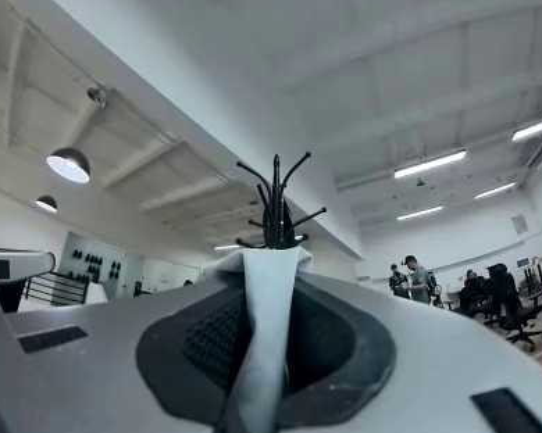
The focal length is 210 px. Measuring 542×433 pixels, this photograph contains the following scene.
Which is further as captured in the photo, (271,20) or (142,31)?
(271,20)

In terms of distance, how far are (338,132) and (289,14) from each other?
2036 mm

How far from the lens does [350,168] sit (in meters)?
4.00

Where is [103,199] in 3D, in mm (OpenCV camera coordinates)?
(-4648, -268, 4969)

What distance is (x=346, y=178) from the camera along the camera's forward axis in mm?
4273

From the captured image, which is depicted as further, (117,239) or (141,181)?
(117,239)

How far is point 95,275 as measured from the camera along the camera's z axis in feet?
16.86

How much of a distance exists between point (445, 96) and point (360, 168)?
2.06 metres

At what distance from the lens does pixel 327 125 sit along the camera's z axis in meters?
3.08

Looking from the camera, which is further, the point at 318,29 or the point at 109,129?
the point at 109,129

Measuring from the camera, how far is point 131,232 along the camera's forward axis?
5683mm

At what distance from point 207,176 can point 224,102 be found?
316.8cm

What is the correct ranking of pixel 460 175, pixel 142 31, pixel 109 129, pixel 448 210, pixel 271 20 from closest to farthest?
pixel 142 31
pixel 271 20
pixel 109 129
pixel 460 175
pixel 448 210

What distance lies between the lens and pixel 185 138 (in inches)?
50.52

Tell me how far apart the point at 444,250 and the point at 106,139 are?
327.10 inches

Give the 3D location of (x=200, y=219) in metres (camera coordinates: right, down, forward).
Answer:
(-2.065, 0.146, 6.105)

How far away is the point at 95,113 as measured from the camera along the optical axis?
265.1cm

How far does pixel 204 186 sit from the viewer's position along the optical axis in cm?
459.4

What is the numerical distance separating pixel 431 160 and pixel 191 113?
3.27 m

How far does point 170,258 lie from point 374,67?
7146 millimetres

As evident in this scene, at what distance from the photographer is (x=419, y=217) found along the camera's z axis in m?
5.17

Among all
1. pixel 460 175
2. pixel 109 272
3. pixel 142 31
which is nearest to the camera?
pixel 142 31

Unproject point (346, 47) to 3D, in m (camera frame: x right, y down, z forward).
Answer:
(0.898, -1.902, 1.824)
